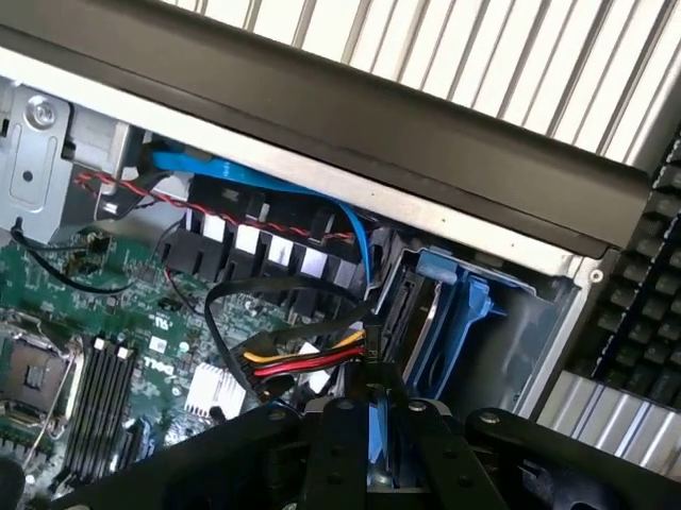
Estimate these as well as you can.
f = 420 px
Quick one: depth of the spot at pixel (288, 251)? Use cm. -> 24.1
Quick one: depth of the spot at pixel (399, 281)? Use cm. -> 18.8
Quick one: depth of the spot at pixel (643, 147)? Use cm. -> 31.0
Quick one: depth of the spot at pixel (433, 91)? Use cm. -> 32.0
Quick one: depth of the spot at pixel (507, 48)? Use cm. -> 31.1
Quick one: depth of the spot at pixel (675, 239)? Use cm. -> 28.7
